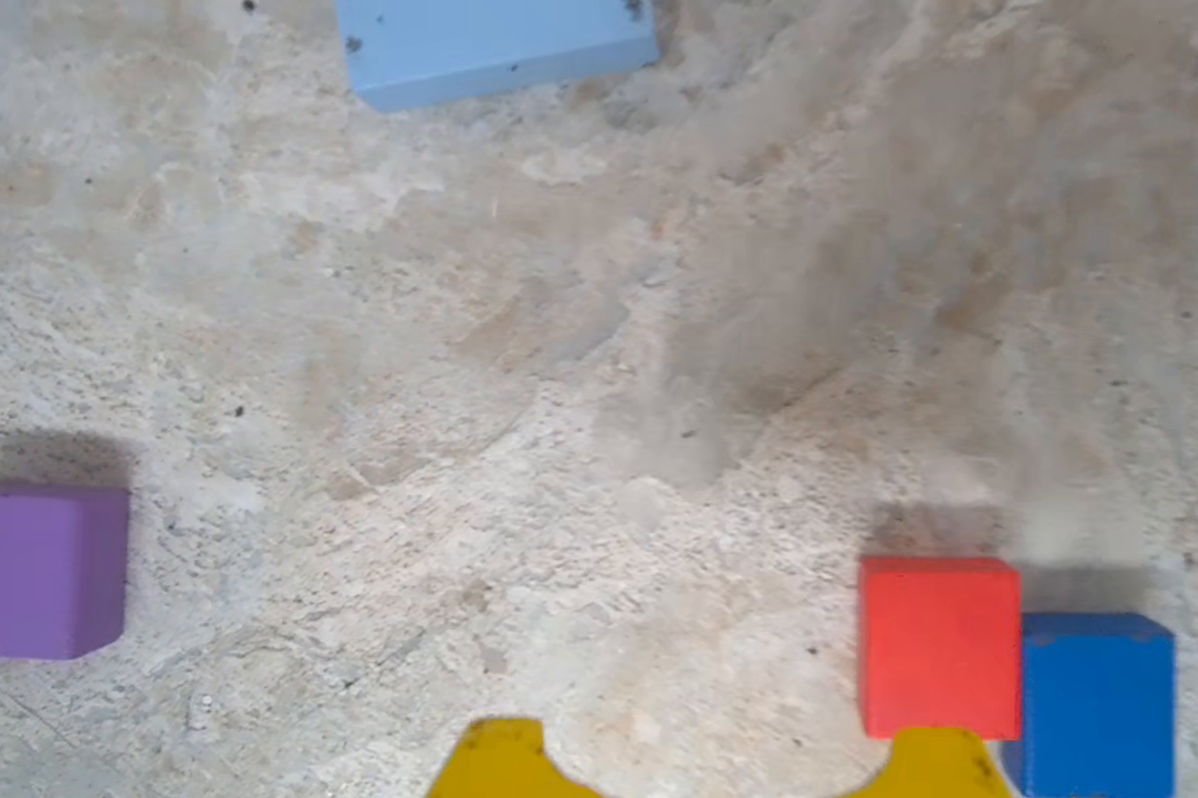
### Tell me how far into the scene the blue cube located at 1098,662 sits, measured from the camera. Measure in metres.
Looks like 0.169 metres.

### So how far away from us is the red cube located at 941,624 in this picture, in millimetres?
170 millimetres, roughly.

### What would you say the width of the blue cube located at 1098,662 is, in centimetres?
I'd estimate 2.9 centimetres.

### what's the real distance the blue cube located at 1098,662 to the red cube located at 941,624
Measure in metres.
They're about 0.031 metres apart.

